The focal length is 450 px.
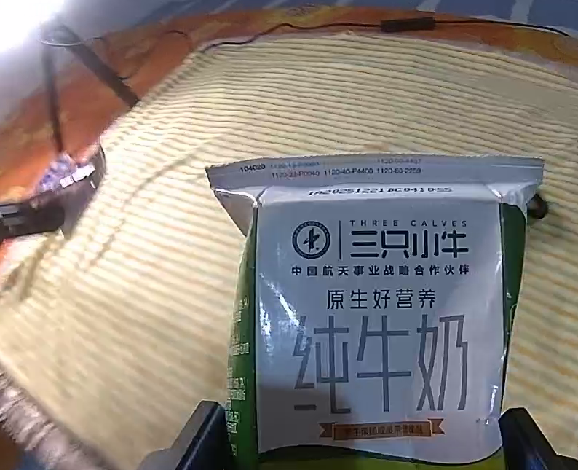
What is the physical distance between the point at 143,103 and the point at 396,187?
1.596ft

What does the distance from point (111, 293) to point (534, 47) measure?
0.520 metres

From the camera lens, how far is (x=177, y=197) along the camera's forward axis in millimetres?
378

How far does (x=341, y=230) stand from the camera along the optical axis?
10.0 cm

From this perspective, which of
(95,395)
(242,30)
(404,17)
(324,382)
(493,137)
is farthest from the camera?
(242,30)

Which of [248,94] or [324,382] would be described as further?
[248,94]

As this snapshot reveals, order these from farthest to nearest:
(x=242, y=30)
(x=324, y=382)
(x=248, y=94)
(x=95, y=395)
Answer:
(x=242, y=30), (x=248, y=94), (x=95, y=395), (x=324, y=382)

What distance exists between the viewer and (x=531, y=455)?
0.076m

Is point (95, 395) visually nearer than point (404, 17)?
Yes

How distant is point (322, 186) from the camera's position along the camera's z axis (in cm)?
10.8

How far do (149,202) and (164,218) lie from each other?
1.29 inches

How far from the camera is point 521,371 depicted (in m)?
0.209

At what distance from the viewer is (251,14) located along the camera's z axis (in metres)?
0.688

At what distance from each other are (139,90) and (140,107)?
0.098 metres

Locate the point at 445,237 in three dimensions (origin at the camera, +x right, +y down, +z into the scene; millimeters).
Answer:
(35, 0, 96)

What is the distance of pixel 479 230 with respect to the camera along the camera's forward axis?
0.095 m

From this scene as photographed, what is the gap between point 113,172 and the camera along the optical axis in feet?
1.428

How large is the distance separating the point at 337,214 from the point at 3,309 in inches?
15.28

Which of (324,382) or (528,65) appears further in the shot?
(528,65)

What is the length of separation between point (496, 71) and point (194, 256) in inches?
12.91

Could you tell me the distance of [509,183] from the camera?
9.9cm

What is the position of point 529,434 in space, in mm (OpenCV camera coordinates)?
(53, 44, 83)

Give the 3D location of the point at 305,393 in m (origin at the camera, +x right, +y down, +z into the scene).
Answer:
(0.003, 0.034, 0.093)
